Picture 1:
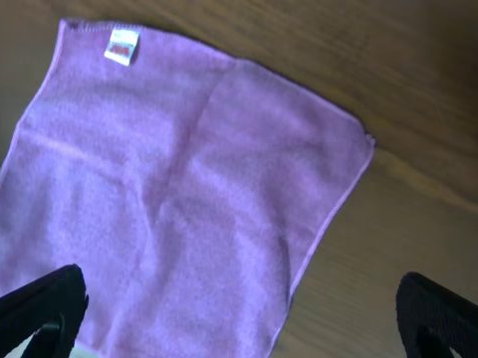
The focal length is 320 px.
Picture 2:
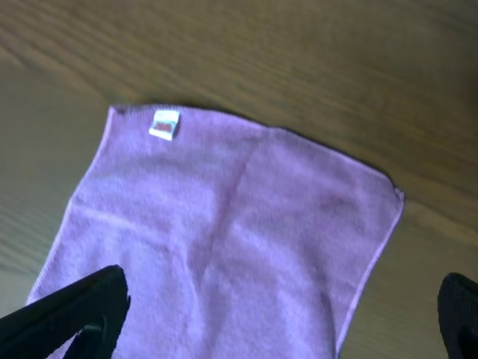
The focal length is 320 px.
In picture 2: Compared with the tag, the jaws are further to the right in the image.
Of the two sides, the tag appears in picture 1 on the left.
